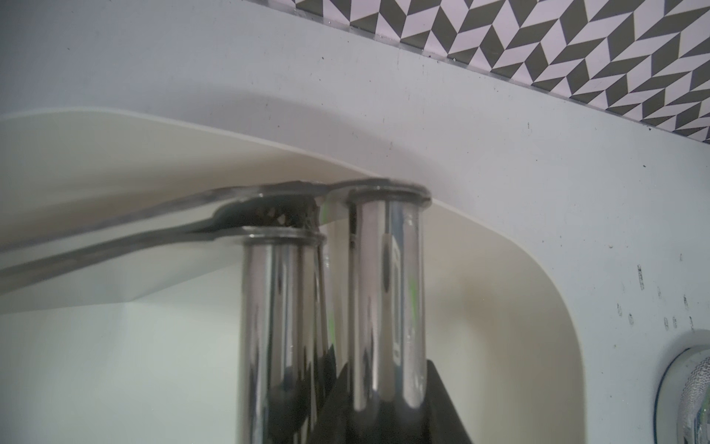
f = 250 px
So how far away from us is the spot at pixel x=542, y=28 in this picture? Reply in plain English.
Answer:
Looks like 0.229 m.
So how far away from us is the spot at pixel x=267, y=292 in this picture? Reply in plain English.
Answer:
Looks like 0.073 m.
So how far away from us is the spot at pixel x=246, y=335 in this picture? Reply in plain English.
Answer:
Looks like 0.073 m.
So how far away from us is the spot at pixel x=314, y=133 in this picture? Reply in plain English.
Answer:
Looks like 0.208 m.
